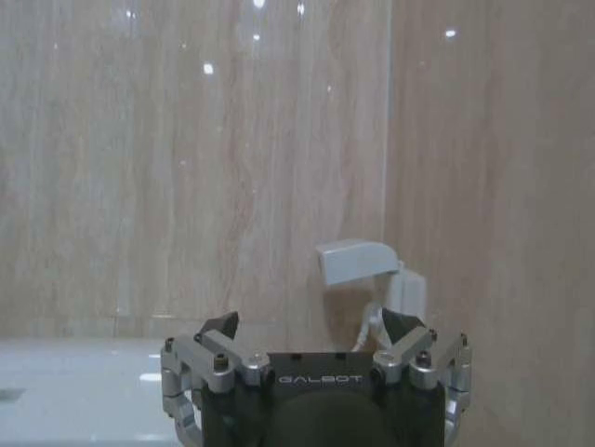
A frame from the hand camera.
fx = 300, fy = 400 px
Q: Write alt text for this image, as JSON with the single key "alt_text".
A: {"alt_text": "A black and silver robot gripper in front of a shiny beige wall with a white device mounted on it."}
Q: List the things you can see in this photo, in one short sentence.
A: A robot gripper, a white wall-mounted device with a coiled cord, a glossy white surface and shiny beige wall panels.
Q: How much distance separates the camera from the spot at pixel <17, 224>, in cm? Format: JSON
A: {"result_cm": 48.2}
Q: Along the viewing direction, how far away is the white wall box at <359, 262>, in cm? Format: JSON
A: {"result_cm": 42.0}
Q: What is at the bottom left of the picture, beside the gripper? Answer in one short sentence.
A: It is a smooth, glossy white surface with a raised edge against the wall, possibly a basin or bathtub.
